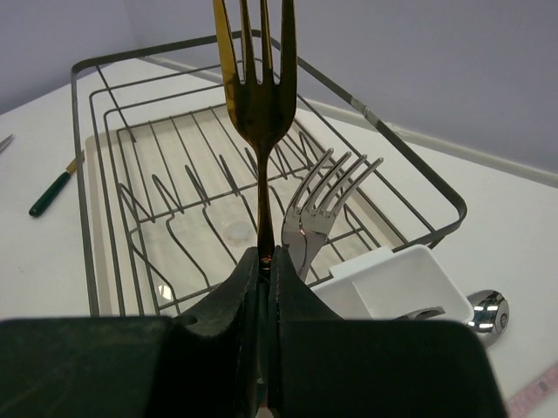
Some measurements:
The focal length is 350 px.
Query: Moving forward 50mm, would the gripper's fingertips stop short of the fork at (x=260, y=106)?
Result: No.
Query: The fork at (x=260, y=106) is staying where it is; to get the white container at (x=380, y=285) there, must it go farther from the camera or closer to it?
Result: Closer.
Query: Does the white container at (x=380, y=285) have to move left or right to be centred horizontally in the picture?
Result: Left.
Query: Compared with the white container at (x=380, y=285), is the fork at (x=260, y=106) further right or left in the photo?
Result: Left.
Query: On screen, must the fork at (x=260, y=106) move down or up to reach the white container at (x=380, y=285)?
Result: Down.
